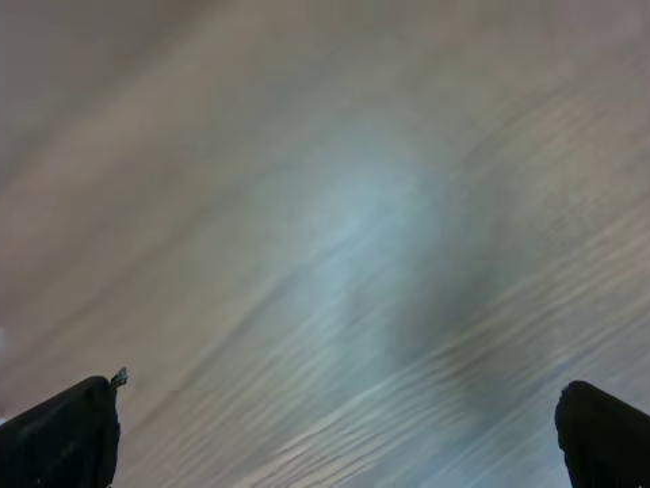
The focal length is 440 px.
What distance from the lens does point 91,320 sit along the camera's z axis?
42.5 centimetres

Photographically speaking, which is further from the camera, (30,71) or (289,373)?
(30,71)

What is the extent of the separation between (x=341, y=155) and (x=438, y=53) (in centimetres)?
12.3

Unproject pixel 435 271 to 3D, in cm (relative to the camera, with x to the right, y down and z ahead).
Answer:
(9.4, 2.4, 36.9)

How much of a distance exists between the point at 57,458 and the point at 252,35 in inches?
16.30

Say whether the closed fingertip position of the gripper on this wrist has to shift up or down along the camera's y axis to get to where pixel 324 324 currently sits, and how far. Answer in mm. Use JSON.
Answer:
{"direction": "down", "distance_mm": 36}

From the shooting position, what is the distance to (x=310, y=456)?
0.377 metres

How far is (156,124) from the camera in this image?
1.403 feet

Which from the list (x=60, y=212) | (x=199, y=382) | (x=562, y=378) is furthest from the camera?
(x=60, y=212)

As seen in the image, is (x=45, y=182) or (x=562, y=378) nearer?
(x=562, y=378)

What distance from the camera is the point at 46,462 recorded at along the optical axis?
7.0cm

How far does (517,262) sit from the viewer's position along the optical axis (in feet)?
1.170

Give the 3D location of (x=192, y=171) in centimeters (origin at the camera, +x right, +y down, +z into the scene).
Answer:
(-12.3, -6.8, 41.7)

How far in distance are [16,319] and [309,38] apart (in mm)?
389

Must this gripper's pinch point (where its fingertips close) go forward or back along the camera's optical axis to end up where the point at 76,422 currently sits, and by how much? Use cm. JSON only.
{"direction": "back", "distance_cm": 1.7}

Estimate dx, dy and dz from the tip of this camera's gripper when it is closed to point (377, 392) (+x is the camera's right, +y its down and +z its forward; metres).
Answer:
(0.040, 0.091, 0.276)

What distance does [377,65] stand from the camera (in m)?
0.391

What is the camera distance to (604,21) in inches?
14.07

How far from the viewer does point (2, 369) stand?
43.9 centimetres

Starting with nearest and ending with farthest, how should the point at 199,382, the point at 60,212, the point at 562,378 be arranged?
the point at 562,378, the point at 199,382, the point at 60,212

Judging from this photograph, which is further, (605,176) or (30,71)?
(30,71)

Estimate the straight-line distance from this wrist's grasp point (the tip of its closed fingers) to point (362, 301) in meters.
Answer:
0.286

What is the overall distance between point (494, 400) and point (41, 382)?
0.417m

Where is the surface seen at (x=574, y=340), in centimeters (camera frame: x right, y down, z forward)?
(20.3, 7.9, 34.4)

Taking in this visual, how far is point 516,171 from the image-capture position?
36.2cm

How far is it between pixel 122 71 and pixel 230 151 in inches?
5.45

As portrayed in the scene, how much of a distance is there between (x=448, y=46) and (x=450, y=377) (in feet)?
0.938
